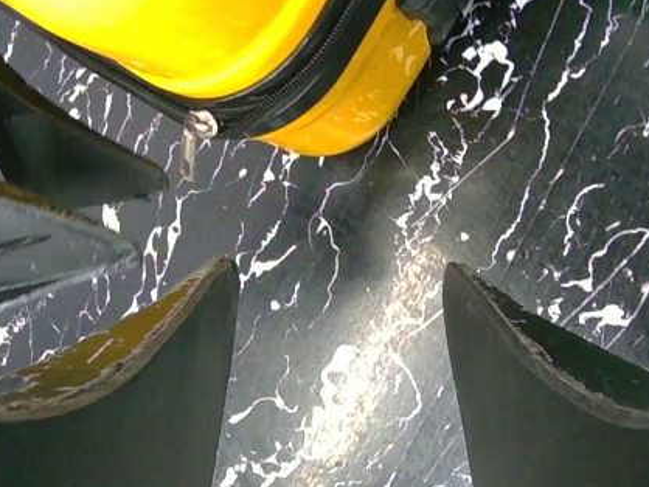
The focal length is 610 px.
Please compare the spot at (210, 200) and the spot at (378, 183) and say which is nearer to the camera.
The spot at (378, 183)

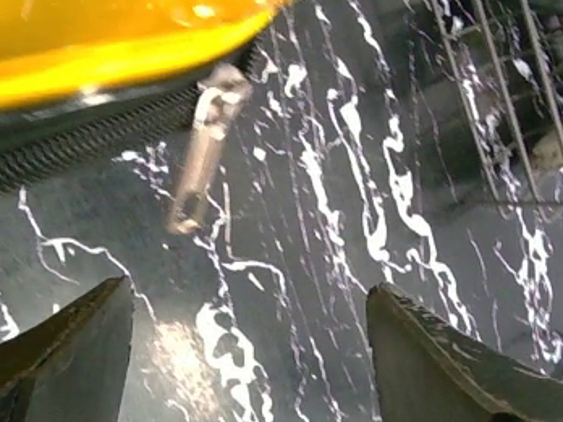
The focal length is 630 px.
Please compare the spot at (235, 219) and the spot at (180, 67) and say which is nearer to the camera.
The spot at (180, 67)

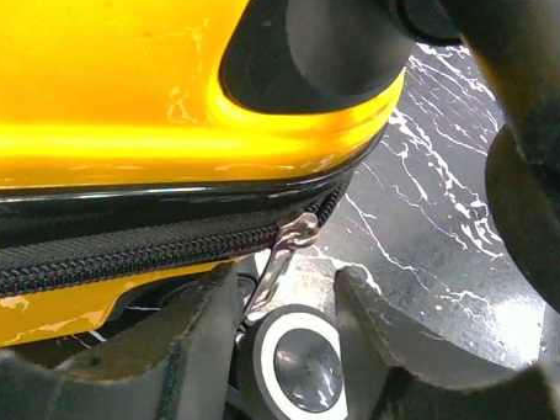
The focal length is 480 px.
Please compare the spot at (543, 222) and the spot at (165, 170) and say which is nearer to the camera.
The spot at (543, 222)

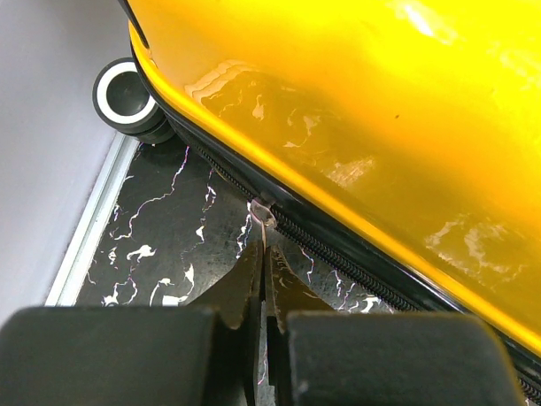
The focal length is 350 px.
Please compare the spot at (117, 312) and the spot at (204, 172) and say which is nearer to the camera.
The spot at (117, 312)

